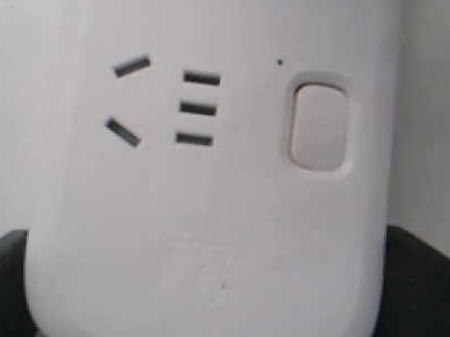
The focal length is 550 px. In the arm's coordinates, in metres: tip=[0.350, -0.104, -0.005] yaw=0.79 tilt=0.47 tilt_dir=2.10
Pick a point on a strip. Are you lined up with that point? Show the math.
Strip: at (213, 237)
Going straight down, the gripper lands at: (207, 290)
Offset right in the image: about -0.001 m
Offset up in the image: about 0.012 m
Image right, in the arm's axes = (cos(yaw), sin(yaw)) = (cos(0.79), sin(0.79)) = (0.704, 0.710)
Image up, in the arm's axes = (-sin(yaw), cos(yaw)) = (-0.710, 0.704)
Move = offset right * image right + offset up * image up = -0.001 * (0.704, 0.710) + 0.012 * (-0.710, 0.704) = (-0.009, 0.008) m
New position = tip + move = (0.350, -0.104) + (-0.009, 0.008) = (0.341, -0.096) m
Distance to move = sqrt((-0.009)^2 + 0.008^2) = 0.012 m
Lined up (within 0.02 m)? 0.012 < 0.02, so yes
